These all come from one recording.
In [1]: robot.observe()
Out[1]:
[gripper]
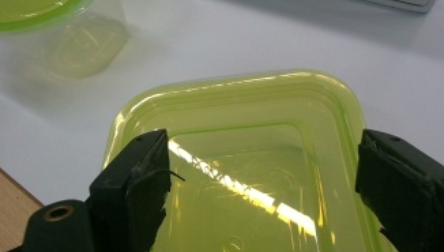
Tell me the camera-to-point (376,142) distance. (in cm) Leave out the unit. 8.7
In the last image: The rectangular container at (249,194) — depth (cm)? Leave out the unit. 16.2
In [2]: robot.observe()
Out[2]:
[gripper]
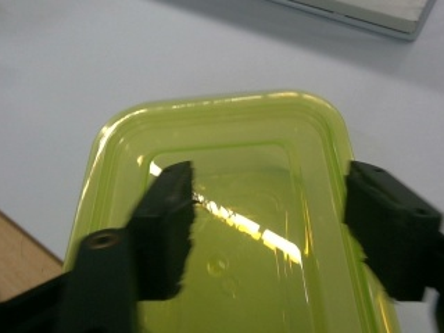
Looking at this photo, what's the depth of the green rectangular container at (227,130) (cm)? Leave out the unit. 19.7
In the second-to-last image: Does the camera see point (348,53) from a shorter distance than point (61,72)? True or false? true
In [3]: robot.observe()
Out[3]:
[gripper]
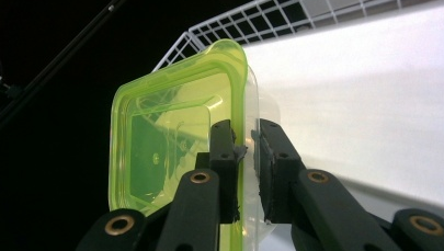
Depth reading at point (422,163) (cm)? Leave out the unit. 12.0
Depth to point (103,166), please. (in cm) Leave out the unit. 113.9
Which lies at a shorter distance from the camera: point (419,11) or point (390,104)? point (390,104)
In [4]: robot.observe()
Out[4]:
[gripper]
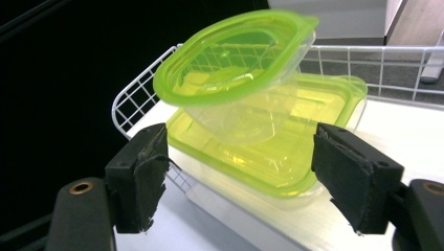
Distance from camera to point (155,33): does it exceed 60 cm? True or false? true
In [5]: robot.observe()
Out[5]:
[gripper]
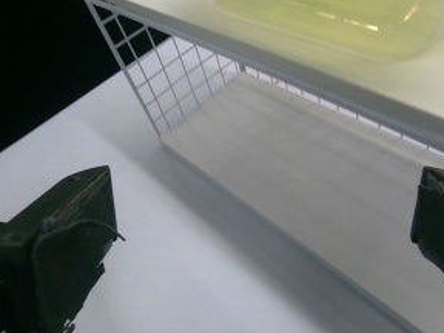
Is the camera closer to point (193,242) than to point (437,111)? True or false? false
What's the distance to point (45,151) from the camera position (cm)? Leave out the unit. 47.5
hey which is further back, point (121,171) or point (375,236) point (121,171)
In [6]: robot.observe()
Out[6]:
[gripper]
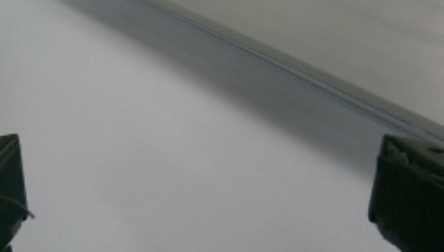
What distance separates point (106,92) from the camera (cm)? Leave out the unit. 26.4
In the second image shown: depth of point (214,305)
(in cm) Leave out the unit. 14.1
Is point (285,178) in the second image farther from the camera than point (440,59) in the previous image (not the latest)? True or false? true
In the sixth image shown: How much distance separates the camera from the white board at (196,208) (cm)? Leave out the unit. 21.3
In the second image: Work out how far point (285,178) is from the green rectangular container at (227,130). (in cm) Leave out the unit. 5.0
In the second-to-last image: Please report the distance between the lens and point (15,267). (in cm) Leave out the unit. 6.0
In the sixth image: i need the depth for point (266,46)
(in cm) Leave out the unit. 26.8
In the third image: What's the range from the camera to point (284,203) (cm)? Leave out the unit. 8.2
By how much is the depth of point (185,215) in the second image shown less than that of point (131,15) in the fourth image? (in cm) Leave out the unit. 99.9
